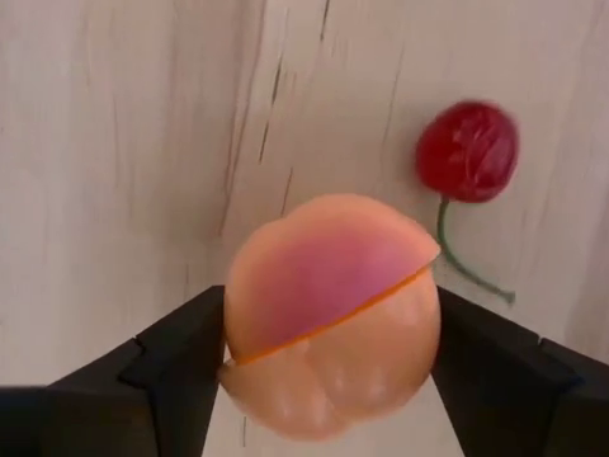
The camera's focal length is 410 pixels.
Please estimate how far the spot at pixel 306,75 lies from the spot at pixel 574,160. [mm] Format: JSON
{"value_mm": 84}
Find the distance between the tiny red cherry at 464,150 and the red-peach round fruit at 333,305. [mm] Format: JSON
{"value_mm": 53}
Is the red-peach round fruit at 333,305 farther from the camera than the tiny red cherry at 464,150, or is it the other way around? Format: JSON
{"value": "tiny red cherry"}
